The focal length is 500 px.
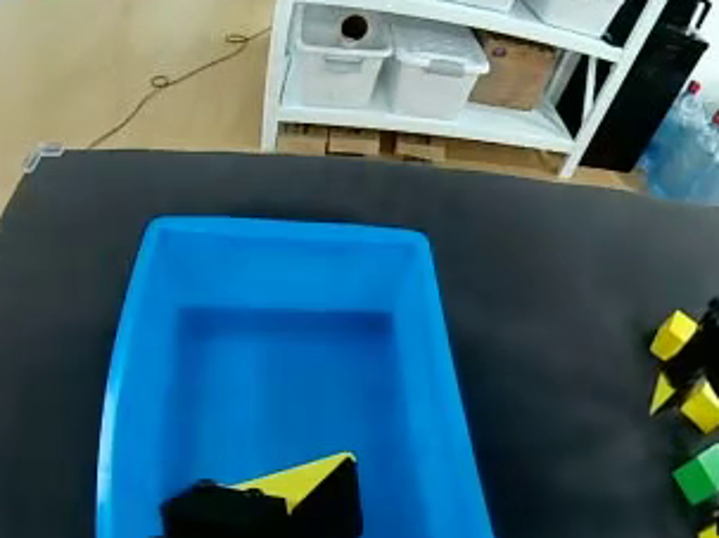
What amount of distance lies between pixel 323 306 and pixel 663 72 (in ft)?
5.932

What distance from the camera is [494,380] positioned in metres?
0.317

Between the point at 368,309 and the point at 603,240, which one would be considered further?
the point at 603,240

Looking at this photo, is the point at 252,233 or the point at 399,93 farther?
the point at 399,93

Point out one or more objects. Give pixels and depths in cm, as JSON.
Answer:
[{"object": "green cube", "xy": [703, 475], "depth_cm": 24.7}]

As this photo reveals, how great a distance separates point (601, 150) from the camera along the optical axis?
181.3cm

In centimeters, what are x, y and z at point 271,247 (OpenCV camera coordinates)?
(-5.3, -1.2, 29.6)

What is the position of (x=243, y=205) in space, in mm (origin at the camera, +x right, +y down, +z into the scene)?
(-95, -50, 393)

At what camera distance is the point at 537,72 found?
1595 mm

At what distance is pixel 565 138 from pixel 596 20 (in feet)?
1.615

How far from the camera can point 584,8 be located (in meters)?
1.281

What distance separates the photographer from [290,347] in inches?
12.51

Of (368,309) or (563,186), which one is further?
(563,186)

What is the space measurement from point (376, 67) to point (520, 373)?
51.37 inches

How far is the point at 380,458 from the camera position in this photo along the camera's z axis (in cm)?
27.5

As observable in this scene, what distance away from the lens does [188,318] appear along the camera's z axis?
12.66 inches

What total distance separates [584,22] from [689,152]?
30.16 inches

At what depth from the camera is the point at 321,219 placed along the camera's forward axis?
39.4cm
